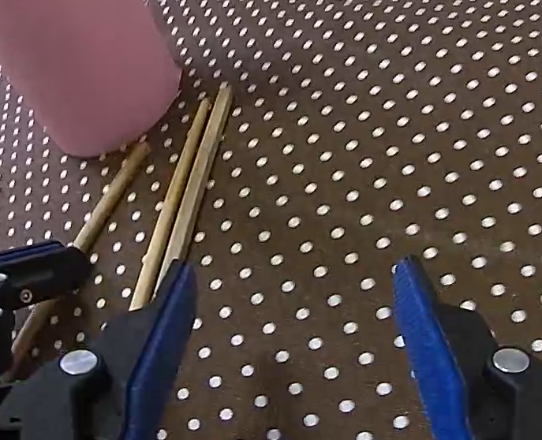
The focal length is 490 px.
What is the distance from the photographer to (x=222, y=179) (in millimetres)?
202

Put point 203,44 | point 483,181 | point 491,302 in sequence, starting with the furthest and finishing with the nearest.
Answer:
point 203,44 → point 483,181 → point 491,302

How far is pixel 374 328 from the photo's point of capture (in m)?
0.150

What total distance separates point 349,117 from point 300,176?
36 mm

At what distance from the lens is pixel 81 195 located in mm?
221

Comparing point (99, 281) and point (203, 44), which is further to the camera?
point (203, 44)

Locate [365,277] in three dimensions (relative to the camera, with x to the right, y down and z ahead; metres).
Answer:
(0.031, 0.020, 0.162)

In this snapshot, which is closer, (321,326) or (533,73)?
(321,326)

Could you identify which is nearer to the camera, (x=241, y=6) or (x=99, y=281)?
(x=99, y=281)

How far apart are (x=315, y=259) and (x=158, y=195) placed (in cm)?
7.7

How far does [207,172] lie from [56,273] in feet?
0.249

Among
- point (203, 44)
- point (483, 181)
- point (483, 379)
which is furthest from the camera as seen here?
point (203, 44)

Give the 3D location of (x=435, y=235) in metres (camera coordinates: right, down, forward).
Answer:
(0.057, 0.006, 0.162)

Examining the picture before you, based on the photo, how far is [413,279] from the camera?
110mm

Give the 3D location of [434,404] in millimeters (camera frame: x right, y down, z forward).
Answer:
(31, 37, 86)

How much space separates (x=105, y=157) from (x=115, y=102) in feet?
0.105

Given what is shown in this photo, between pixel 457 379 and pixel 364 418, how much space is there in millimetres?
65

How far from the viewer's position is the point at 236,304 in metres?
0.169

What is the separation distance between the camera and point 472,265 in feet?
0.501

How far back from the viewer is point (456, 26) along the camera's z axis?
0.218 metres

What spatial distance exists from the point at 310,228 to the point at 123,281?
2.97 inches

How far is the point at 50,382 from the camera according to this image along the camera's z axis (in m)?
0.074

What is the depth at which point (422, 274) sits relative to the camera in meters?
0.112
